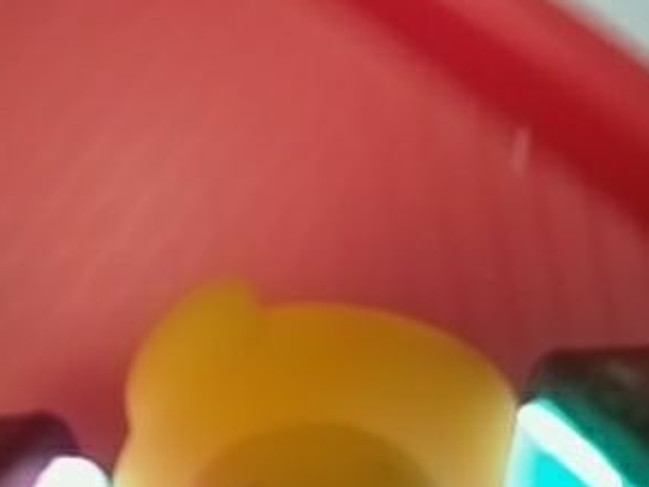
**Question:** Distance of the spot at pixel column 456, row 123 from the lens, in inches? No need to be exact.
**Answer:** 5 in

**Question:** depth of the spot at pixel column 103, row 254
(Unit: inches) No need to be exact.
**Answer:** 5 in

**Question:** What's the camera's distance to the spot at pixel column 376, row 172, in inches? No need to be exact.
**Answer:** 5 in

